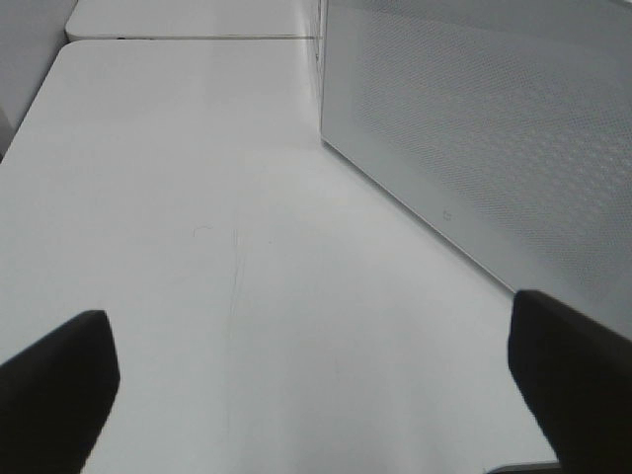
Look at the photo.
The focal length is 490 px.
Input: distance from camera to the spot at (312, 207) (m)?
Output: 0.488m
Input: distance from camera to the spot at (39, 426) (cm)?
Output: 9.0cm
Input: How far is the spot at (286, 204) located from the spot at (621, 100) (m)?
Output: 0.296m
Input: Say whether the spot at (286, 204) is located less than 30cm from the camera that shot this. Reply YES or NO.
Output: NO
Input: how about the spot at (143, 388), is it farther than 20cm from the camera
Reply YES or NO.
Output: YES
